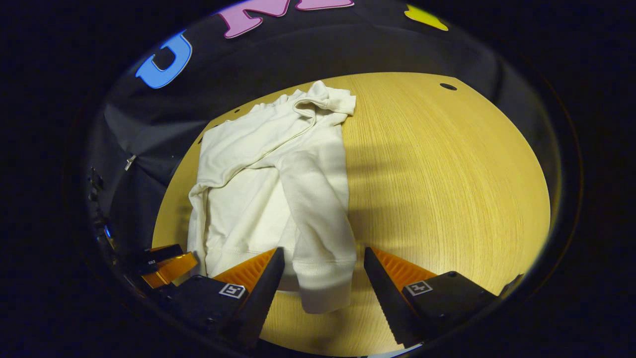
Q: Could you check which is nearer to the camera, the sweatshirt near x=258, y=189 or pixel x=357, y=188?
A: pixel x=357, y=188
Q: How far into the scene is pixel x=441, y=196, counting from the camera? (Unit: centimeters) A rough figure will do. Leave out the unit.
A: 15
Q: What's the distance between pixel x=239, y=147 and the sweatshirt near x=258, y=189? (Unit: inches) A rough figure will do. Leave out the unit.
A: 5
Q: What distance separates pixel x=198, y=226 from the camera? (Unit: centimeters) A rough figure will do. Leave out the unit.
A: 20
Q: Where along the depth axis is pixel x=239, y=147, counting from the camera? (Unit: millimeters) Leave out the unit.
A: 283
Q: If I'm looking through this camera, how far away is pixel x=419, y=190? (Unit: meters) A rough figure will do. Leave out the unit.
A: 0.17
